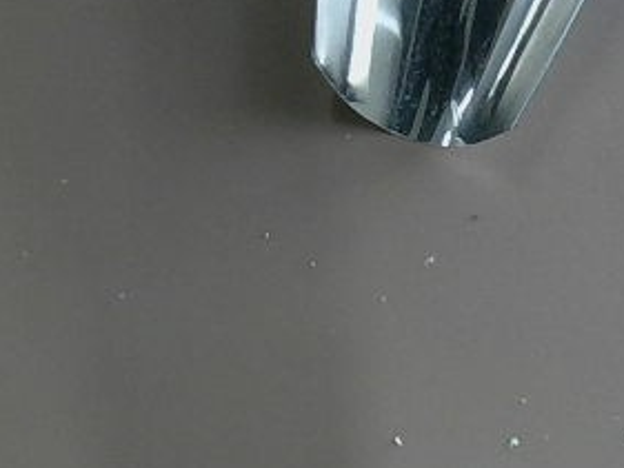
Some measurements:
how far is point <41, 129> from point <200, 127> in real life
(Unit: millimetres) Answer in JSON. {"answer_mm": 55}
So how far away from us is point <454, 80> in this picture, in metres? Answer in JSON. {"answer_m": 0.327}
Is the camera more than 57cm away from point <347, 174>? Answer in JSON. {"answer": false}
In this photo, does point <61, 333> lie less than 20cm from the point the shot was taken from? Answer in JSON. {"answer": false}
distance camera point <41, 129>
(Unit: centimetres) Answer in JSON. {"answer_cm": 37.0}
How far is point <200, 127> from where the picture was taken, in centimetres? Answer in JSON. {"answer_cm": 35.9}
